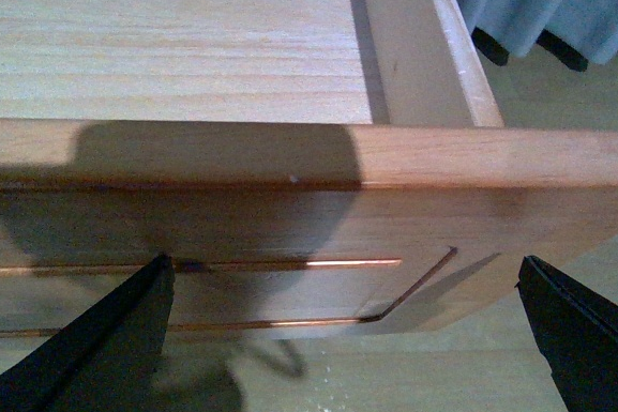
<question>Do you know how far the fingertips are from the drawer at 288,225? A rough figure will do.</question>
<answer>2 centimeters</answer>
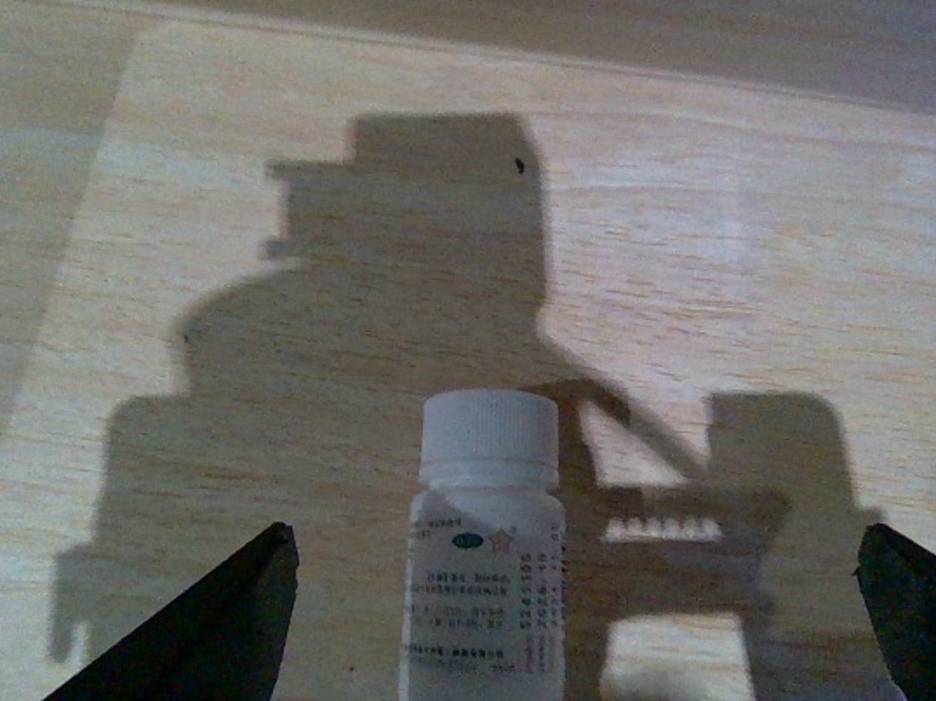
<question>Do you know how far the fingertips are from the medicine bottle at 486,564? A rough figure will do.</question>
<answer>2 centimeters</answer>
